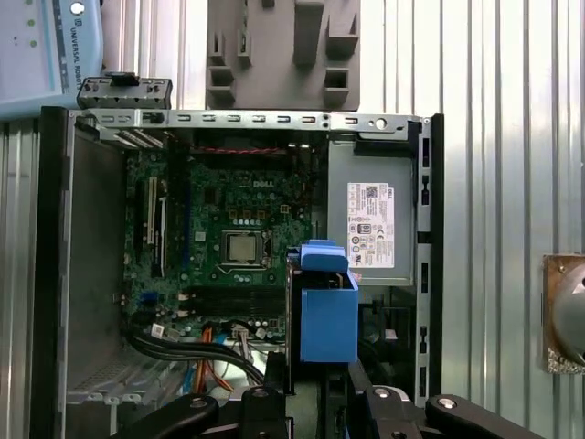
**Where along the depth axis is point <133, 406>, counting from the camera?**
About 13.0 in

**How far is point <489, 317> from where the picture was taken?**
About 19.2 in

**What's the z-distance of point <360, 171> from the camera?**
About 13.1 in

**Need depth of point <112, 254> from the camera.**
About 17.5 in

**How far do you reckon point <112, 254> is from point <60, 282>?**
About 5.0 in

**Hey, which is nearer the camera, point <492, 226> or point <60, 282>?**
Point <60, 282>

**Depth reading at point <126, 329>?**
About 17.2 in

